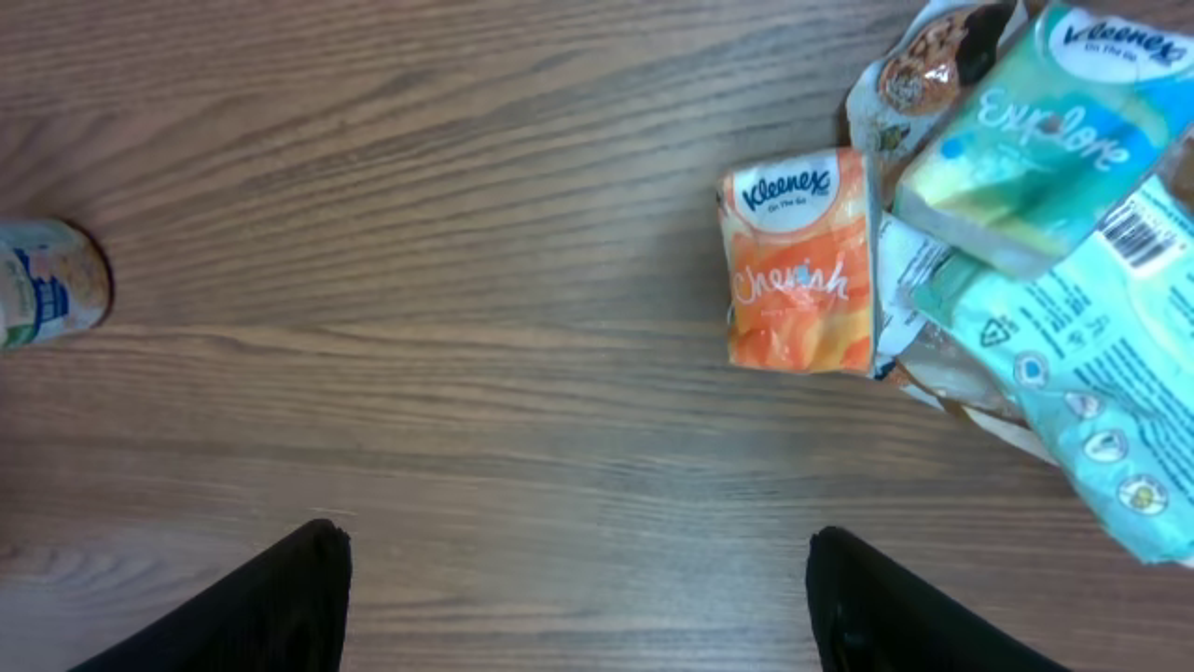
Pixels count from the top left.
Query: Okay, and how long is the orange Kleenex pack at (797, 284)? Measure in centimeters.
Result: about 7 cm
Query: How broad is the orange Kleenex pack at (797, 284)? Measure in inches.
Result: about 2 in
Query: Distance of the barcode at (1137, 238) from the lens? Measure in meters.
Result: about 0.18 m
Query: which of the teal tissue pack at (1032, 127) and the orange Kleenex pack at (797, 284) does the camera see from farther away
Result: the orange Kleenex pack
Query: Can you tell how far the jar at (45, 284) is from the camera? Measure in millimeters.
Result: about 313 mm
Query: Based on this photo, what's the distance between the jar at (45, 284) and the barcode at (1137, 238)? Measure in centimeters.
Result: about 47 cm
